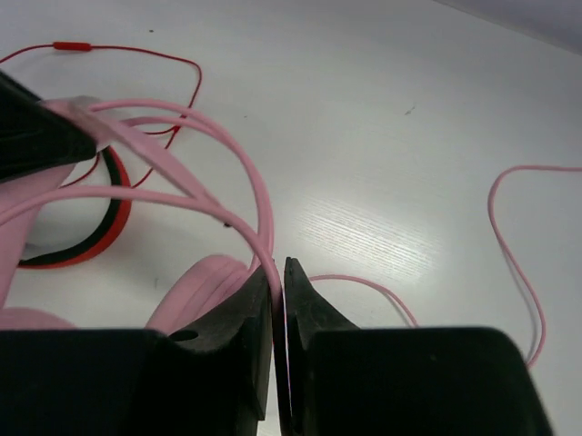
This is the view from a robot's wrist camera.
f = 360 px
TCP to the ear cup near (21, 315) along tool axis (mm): 85
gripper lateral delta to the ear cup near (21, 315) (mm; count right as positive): -282
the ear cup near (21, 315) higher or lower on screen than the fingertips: lower
